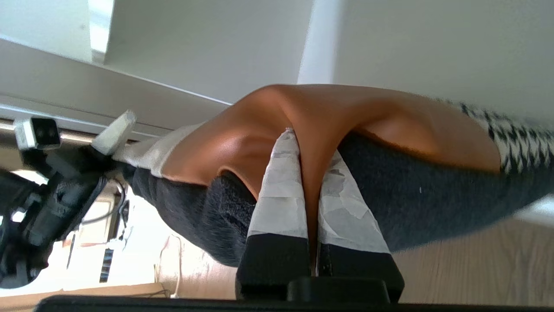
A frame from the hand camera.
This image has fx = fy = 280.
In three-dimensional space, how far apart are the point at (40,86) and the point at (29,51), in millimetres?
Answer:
55 mm
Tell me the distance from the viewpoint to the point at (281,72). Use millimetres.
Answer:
681 mm
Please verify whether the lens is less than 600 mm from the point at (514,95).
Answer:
yep
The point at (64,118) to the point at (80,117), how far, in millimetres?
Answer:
24 mm
